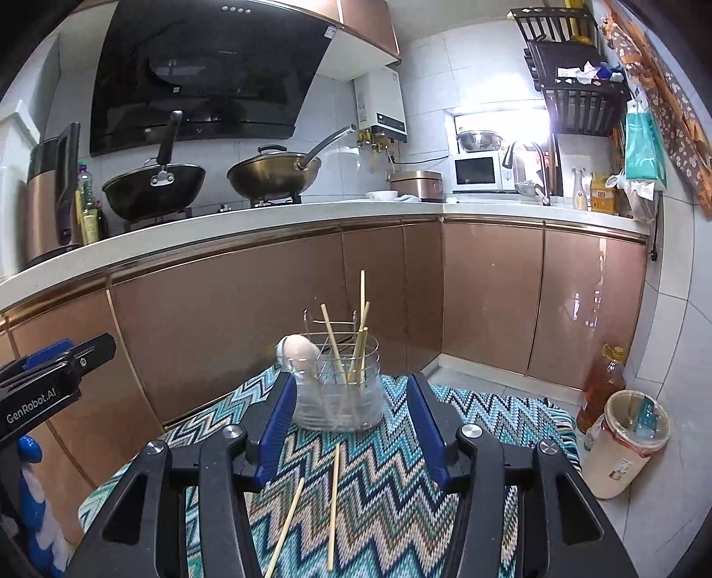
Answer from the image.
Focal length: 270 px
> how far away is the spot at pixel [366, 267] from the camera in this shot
79.2 cm
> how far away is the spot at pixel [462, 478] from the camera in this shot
6.2 cm
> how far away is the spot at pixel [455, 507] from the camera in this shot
23.0 cm
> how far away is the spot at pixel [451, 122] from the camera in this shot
135.3 cm
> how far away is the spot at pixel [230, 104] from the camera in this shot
73.4 cm
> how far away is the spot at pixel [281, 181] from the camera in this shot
75.3 cm
